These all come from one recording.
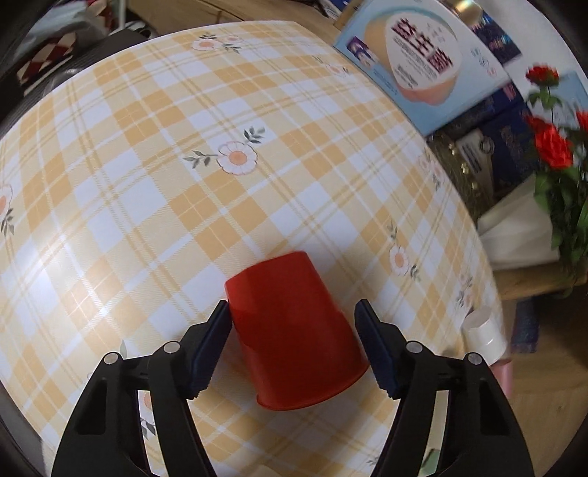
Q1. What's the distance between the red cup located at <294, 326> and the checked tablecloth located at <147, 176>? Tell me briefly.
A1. Approximately 13 cm.

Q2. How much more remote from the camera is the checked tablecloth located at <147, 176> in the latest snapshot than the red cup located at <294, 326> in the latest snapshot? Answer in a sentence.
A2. It's 4 cm farther away.

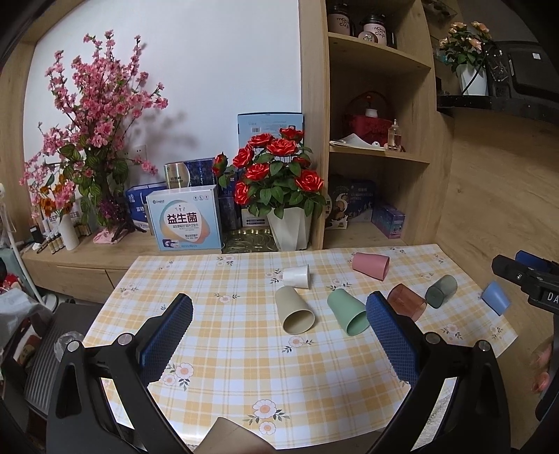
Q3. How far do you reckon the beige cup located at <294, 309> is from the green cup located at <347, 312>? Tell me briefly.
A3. Best guess: 11 cm.

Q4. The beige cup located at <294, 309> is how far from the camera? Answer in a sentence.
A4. It's about 41 cm away.

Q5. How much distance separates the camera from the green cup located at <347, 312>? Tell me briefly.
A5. 41 cm or so.

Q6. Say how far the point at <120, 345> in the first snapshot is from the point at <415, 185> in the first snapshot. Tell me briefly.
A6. Straight line: 32 cm.

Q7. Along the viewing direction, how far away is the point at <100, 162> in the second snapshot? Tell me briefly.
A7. Around 71 cm.

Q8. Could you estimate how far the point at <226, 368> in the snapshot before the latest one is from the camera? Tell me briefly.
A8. 12 cm or so.

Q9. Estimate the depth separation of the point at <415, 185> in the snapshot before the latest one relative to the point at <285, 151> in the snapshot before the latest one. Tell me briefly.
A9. About 7 cm.

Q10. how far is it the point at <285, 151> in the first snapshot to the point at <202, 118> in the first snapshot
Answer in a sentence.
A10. They're about 7 cm apart.

